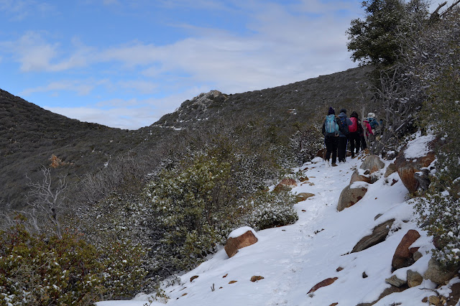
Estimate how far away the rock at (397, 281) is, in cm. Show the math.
Opposite edges: (385, 279), (406, 283)
True size ≈ 24.7 cm
Size in pixels = sqrt((406 - 385)^2 + (283 - 279)^2) = 21 px
Focal length ≈ 320 px
Distance = focal length * true size / size in pixels = 320 * 24.7 / 21 = 376.4 cm
